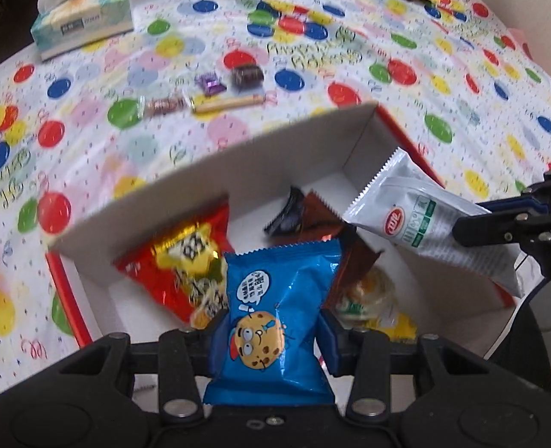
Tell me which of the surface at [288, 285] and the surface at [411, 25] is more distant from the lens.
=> surface at [411, 25]
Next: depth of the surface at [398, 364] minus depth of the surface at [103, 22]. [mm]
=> -265
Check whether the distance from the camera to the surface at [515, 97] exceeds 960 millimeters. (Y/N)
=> N
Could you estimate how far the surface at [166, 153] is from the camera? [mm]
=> 320
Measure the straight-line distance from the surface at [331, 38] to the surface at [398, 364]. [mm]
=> 493
